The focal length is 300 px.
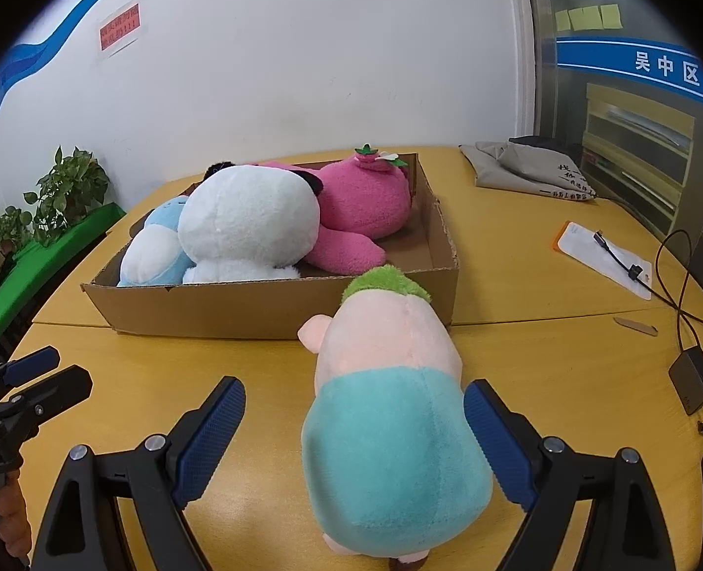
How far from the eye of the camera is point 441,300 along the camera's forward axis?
248 mm

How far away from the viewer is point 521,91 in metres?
0.73

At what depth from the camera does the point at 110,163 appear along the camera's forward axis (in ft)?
3.04

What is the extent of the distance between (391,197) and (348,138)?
0.67 metres

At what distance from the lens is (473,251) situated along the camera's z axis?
1.306 feet

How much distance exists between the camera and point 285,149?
94.0cm

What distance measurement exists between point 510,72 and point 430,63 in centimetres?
27.6

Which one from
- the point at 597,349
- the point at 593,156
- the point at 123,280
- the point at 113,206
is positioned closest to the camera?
the point at 597,349

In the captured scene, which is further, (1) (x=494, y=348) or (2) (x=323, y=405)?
(1) (x=494, y=348)

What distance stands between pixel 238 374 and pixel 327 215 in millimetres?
214

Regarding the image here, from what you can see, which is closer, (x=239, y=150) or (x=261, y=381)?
(x=261, y=381)

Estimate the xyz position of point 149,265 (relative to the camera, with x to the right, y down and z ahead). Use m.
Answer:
(-0.243, -0.026, 0.306)

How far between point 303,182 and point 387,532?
30.9cm

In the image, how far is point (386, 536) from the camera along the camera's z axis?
86mm

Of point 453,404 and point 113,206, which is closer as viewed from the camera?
point 453,404

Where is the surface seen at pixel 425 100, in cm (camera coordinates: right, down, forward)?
(23.0, -58.6, 81.0)

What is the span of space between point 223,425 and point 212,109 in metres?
1.08

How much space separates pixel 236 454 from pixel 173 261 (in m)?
0.23

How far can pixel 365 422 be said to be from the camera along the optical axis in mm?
120

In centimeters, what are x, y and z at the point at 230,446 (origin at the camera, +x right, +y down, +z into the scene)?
(-10.1, 13.3, 21.2)

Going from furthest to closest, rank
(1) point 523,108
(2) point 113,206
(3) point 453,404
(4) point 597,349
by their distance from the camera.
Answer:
(2) point 113,206
(1) point 523,108
(4) point 597,349
(3) point 453,404

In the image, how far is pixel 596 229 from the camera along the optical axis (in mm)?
428

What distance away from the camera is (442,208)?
0.51m
